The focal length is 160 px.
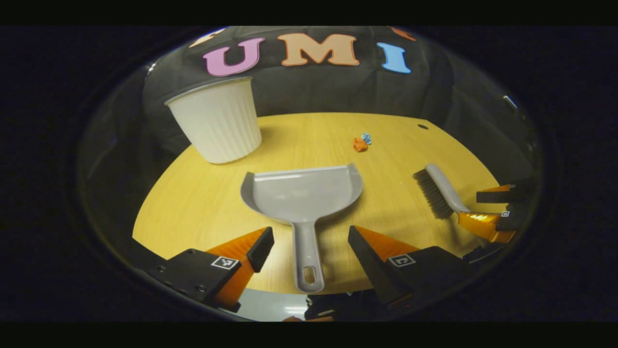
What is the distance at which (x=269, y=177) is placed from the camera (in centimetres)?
23.1

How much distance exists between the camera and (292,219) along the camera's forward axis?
18.1 centimetres

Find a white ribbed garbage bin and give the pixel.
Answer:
(216, 120)

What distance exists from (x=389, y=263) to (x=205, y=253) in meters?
0.112

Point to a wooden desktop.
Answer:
(203,203)

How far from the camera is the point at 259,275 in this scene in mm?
129

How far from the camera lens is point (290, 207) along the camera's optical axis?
0.643 ft

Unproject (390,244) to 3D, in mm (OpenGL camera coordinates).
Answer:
(59, -57, -89)

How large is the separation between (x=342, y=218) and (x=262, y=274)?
12.4 centimetres

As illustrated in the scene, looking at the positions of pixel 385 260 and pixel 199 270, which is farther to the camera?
pixel 385 260

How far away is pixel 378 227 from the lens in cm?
16.8

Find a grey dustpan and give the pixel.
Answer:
[301,195]

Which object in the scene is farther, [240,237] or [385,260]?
[240,237]

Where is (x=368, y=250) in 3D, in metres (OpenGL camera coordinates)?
(0.041, -0.059, -0.089)

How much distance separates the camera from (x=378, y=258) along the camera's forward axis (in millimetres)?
75

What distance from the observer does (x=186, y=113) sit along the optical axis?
17.1 centimetres

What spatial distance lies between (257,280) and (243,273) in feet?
0.279

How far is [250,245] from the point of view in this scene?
0.098 meters

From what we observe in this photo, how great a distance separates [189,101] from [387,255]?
0.314m

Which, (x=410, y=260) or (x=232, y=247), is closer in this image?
(x=410, y=260)
